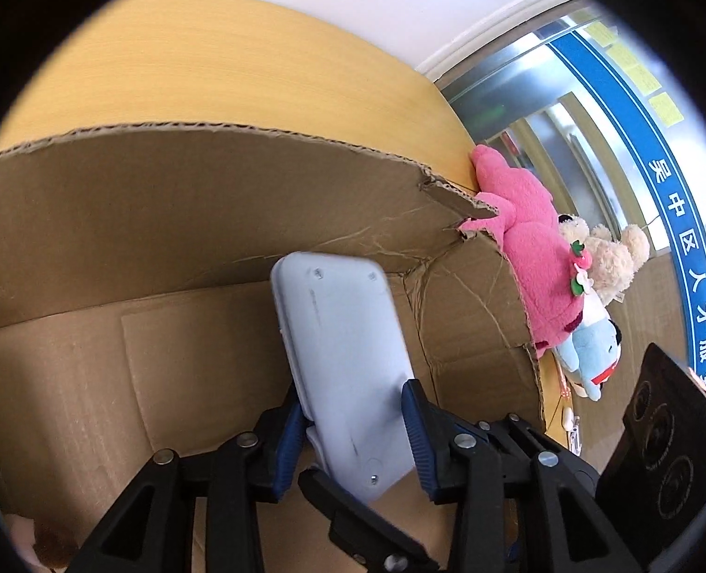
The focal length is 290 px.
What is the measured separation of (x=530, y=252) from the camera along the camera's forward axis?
238 mm

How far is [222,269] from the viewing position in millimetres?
111

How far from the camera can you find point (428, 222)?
0.450 ft

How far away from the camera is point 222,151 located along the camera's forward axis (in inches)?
2.49

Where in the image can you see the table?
(213,71)

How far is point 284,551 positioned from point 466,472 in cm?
10.3

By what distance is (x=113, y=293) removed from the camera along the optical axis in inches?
3.41

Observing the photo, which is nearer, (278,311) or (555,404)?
(278,311)

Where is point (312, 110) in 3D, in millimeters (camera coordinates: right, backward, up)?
(-36, -224, 161)

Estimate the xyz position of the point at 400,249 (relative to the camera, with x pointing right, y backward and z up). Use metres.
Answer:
(0.026, -0.157, 0.021)

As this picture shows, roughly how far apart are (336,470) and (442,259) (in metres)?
0.134

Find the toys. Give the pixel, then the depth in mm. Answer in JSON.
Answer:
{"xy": [558, 276], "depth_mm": 216}

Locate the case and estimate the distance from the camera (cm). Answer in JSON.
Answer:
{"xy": [348, 374], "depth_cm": 10.6}

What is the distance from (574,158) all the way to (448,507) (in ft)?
2.217

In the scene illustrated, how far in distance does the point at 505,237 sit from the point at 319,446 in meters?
0.264

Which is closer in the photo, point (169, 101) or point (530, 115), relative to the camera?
point (169, 101)

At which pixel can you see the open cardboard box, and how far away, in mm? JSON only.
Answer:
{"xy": [213, 197], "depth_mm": 77}

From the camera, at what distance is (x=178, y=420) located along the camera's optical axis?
9.0 centimetres

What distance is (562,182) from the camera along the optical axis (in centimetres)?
47.9

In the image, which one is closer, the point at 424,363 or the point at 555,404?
the point at 424,363

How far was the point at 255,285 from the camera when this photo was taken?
0.431ft
